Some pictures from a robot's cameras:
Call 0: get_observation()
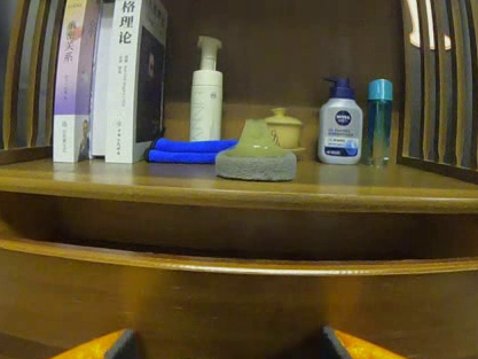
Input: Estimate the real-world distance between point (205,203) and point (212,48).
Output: about 32.7 cm
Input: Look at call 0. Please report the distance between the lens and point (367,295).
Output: about 13.8 cm
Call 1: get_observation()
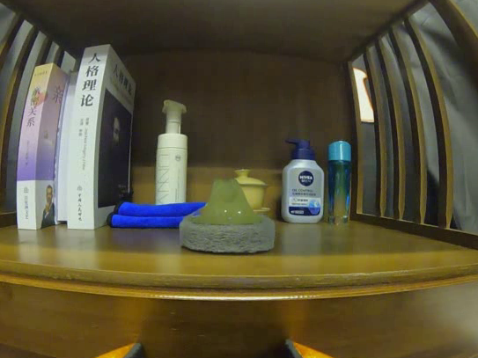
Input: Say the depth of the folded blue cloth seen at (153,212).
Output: about 31.5 cm
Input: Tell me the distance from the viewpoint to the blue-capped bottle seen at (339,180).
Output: about 41.6 cm
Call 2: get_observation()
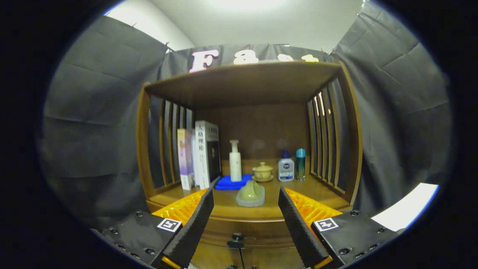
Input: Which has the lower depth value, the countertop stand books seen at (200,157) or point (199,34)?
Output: the countertop stand books seen at (200,157)
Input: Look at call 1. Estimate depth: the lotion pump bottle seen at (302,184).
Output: about 40.7 cm
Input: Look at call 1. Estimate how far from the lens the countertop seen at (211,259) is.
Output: about 17.3 cm
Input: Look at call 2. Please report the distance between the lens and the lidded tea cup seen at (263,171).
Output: about 49.0 cm
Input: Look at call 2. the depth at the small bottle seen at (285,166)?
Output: about 48.2 cm
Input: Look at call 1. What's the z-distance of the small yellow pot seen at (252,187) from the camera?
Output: about 39.7 cm
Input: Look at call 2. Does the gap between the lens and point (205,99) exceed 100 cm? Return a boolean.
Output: false
